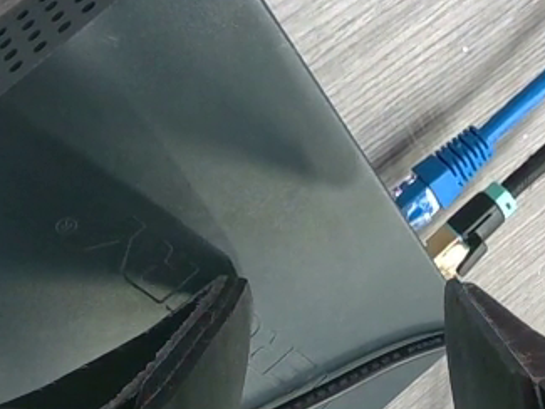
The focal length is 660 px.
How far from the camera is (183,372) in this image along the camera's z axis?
9.2 centimetres

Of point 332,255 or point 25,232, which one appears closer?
point 25,232

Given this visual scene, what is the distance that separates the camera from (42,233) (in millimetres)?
125

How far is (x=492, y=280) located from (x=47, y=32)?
19.4 cm

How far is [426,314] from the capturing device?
7.64 inches

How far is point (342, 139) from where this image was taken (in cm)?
14.3

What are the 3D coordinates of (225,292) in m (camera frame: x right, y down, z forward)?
(-0.009, 0.017, 0.130)

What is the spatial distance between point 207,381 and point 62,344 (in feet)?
0.16

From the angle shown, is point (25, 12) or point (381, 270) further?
point (381, 270)

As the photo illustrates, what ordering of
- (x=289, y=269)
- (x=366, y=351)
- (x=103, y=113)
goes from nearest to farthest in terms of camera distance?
(x=103, y=113), (x=289, y=269), (x=366, y=351)

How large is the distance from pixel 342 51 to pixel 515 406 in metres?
0.10

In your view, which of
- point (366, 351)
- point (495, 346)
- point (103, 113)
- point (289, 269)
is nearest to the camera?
point (495, 346)

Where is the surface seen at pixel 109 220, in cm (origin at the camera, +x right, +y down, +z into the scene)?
(-3.0, 0.3, 12.9)

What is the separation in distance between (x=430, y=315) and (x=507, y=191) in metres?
0.04

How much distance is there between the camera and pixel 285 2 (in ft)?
0.48

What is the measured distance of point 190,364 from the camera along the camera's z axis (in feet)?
0.31

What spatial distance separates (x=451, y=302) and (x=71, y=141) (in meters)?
0.08

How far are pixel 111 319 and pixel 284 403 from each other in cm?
6.5

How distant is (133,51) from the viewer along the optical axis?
0.11 metres

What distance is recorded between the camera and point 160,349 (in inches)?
3.93

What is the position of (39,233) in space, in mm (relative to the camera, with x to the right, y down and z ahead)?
(-41, 5, 124)

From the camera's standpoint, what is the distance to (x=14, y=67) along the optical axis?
0.368 ft

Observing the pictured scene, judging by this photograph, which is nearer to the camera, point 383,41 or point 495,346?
point 495,346
